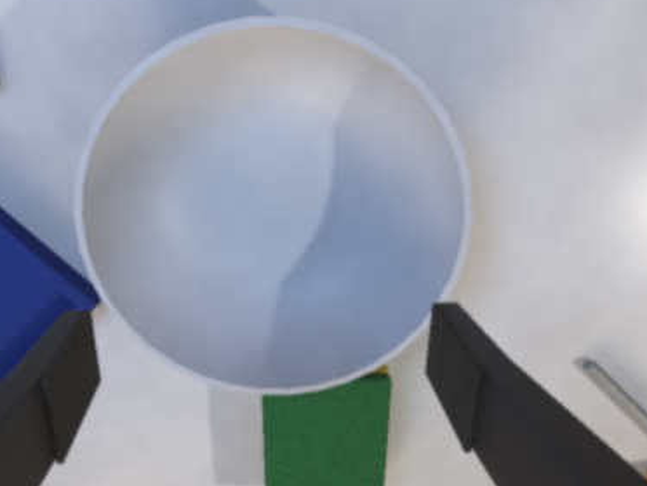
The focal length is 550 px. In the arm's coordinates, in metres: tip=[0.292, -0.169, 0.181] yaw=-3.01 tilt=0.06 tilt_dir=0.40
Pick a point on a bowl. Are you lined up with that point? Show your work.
Bowl: at (273, 204)
Spot straight below the gripper: (277, 186)
Error right in the image ≈ -0.001 m
Error up in the image ≈ -0.008 m
Image right, in the arm's axes = (cos(yaw), sin(yaw)) = (cos(-3.01), sin(-3.01)) = (-0.991, -0.131)
Image up, in the arm's axes = (-sin(yaw), cos(yaw)) = (0.131, -0.991)
Move = error right × image right + error up × image up = -0.001 × (-0.991, -0.131) + (-0.008) × (0.131, -0.991) = (0.000, 0.008) m
Target = tip + move = (0.292, -0.169) + (0.000, 0.008) = (0.292, -0.161) m
Length of the move = √(0.000² + 0.008²) = 0.008 m
Lined up (within 0.02 m)? 0.008 < 0.02, so yes
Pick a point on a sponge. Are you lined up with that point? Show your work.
Sponge: at (327, 453)
Spot straight below the gripper: (277, 186)
Error right in the image ≈ 0.025 m
Error up in the image ≈ -0.129 m
Image right, in the arm's axes = (cos(yaw), sin(yaw)) = (cos(-3.01), sin(-3.01)) = (-0.991, -0.131)
Image up, in the arm's axes = (-sin(yaw), cos(yaw)) = (0.131, -0.991)
Move = error right × image right + error up × image up = 0.025 × (-0.991, -0.131) + (-0.129) × (0.131, -0.991) = (-0.042, 0.125) m
Target = tip + move = (0.292, -0.169) + (-0.042, 0.125) = (0.250, -0.044) m
Length of the move = √((-0.042)² + 0.125²) = 0.132 m
Lined up (within 0.02 m)? 0.132 ≥ 0.02, so no
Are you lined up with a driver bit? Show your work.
Driver bit: at (630, 406)
Spot straight below the gripper: (277, 186)
Error right in the image ≈ 0.182 m
Error up in the image ≈ -0.115 m
Image right, in the arm's axes = (cos(yaw), sin(yaw)) = (cos(-3.01), sin(-3.01)) = (-0.991, -0.131)
Image up, in the arm's axes = (-sin(yaw), cos(yaw)) = (0.131, -0.991)
Move = error right × image right + error up × image up = 0.182 × (-0.991, -0.131) + (-0.115) × (0.131, -0.991) = (-0.195, 0.090) m
Target = tip + move = (0.292, -0.169) + (-0.195, 0.090) = (0.097, -0.079) m
Length of the move = √((-0.195)² + 0.090²) = 0.215 m
Lined up (within 0.02 m)? 0.215 ≥ 0.02, so no
